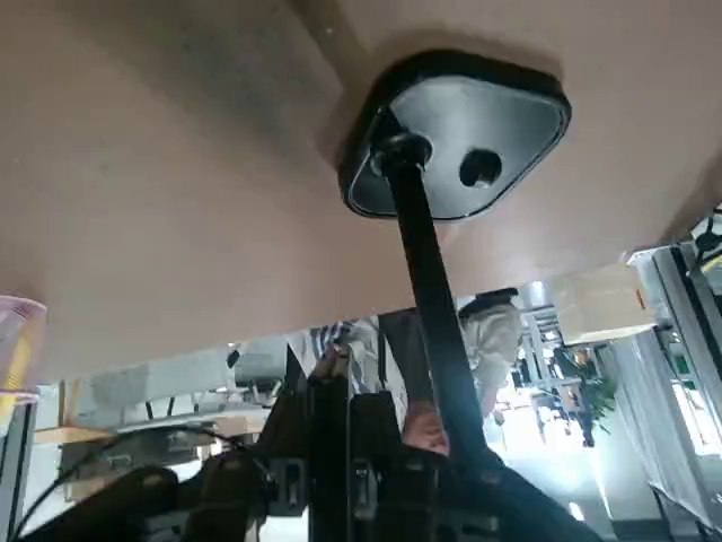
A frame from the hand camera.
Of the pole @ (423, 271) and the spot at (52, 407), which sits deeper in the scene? spot at (52, 407)
